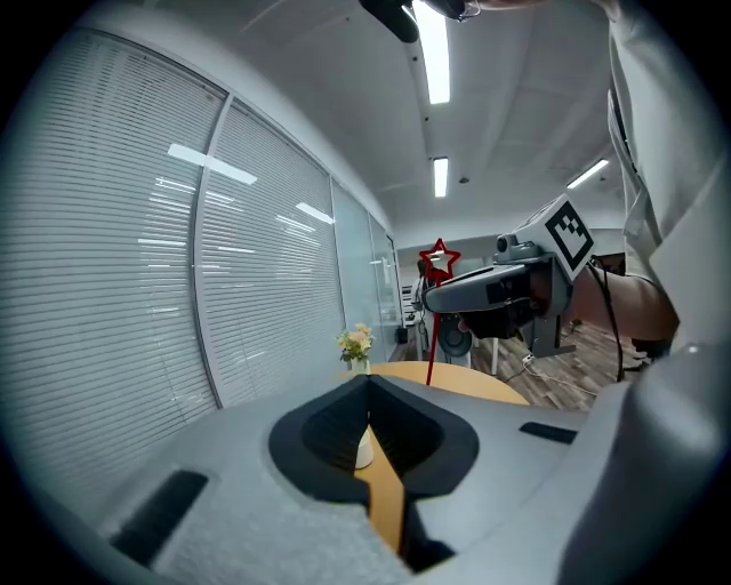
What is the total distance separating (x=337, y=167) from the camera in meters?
1.571

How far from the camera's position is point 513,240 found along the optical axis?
0.491ft

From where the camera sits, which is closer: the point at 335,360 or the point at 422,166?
the point at 335,360

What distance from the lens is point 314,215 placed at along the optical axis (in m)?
1.205

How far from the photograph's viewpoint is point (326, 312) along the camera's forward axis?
1246 millimetres

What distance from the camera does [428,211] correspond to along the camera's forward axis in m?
3.779

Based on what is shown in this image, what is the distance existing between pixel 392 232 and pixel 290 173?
10.318 feet

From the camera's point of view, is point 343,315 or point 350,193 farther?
point 350,193

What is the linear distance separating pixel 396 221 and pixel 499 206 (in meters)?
2.553

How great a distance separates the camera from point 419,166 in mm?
2723

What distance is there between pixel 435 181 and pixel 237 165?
106.08 inches

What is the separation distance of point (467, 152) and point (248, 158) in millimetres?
3556

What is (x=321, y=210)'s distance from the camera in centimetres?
129.3

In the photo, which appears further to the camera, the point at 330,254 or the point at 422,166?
the point at 422,166

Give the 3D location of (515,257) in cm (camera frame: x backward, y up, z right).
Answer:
(-14.2, 3.5, 15.3)

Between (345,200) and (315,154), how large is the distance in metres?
0.578

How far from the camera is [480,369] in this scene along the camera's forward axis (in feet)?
5.881

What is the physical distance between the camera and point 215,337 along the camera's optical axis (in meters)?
0.521

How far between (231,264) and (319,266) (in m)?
0.648

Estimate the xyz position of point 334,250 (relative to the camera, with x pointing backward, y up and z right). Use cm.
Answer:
(-143.5, 35.1, -27.4)

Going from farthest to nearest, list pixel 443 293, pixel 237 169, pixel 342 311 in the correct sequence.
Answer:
1. pixel 342 311
2. pixel 237 169
3. pixel 443 293

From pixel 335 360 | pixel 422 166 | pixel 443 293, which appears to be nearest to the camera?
pixel 443 293

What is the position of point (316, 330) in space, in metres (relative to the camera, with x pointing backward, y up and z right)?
(-1.123, -0.263, -0.332)
